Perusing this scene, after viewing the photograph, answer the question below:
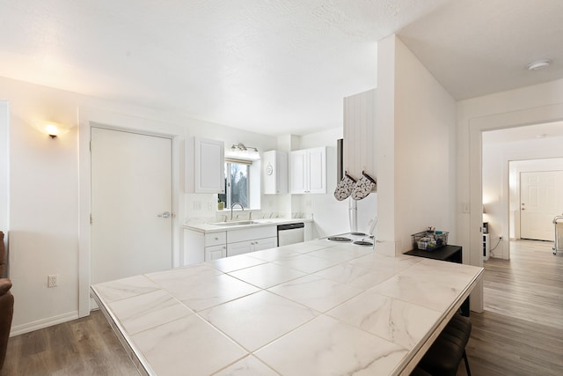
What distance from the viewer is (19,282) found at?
7.89 feet

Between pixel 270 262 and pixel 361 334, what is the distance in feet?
2.78

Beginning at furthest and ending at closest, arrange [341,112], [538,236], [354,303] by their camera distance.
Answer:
[538,236] → [341,112] → [354,303]

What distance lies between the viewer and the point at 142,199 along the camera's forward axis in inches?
128

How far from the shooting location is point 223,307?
94cm

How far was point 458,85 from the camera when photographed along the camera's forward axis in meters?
2.51

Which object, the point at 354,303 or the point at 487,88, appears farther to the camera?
the point at 487,88

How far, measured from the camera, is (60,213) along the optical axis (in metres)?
2.62

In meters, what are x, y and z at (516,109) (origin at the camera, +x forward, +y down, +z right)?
(2.57, -0.78, 2.35)

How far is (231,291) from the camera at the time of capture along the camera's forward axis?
1.11m

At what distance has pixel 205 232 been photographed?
3.11m

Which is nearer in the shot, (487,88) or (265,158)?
(487,88)

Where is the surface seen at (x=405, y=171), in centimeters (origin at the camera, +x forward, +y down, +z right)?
(184, -12, 88)

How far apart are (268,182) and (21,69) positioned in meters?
3.15

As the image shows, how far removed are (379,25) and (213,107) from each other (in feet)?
7.14

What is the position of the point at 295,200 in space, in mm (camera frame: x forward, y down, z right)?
(4688, 224, 248)

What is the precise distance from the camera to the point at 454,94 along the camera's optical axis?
2.73 metres

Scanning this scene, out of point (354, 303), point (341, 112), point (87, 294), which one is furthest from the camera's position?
point (341, 112)

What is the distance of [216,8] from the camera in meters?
1.48

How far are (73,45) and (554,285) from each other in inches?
229

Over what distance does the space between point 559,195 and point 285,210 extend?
273 inches

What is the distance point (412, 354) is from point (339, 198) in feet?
5.08

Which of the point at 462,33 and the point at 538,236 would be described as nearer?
the point at 462,33
